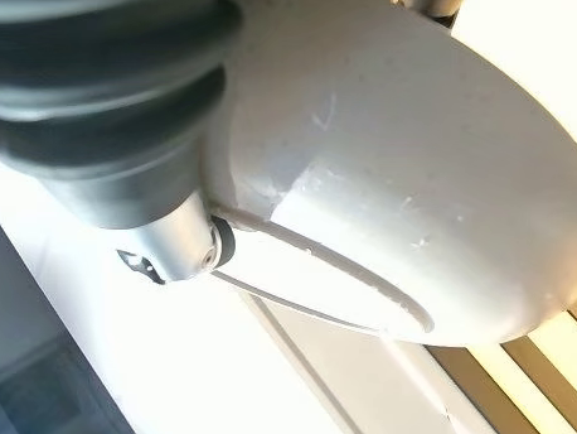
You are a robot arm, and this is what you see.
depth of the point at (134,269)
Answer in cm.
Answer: Roughly 12.8 cm.
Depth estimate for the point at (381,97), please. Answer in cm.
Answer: Somewhere near 8.7 cm.
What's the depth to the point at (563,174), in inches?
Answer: Estimated at 3.8 in.
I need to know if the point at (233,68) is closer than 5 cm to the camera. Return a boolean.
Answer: False
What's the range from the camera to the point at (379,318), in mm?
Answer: 128 mm from the camera.
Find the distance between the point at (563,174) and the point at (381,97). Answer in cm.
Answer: I get 4.9 cm.
